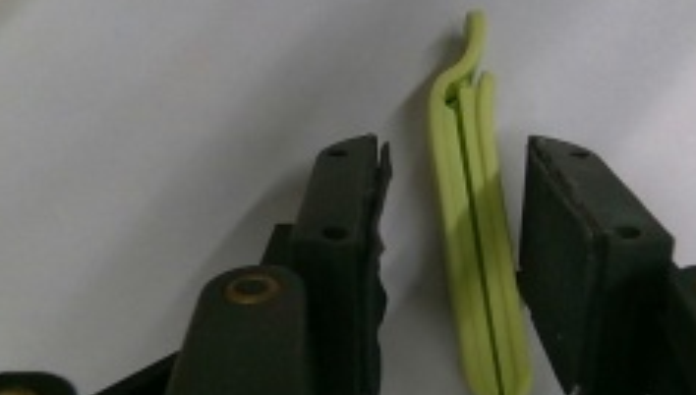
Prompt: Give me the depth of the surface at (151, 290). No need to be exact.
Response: approximately 11cm

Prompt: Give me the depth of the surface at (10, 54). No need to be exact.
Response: approximately 12cm

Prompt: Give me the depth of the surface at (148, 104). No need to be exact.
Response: approximately 12cm

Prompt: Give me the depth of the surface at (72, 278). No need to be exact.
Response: approximately 12cm

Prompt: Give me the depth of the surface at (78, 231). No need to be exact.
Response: approximately 12cm

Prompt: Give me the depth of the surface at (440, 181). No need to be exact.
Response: approximately 10cm

